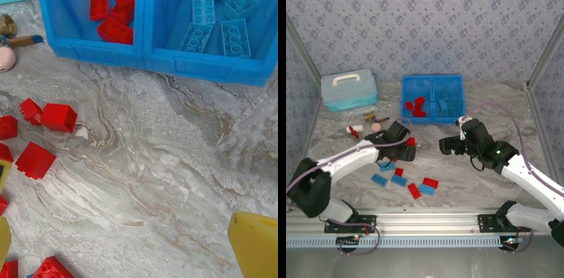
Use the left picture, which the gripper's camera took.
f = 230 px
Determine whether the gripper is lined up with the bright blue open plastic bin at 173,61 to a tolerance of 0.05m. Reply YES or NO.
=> NO.
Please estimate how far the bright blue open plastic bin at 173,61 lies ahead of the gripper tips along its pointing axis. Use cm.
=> About 23.3cm along the axis.
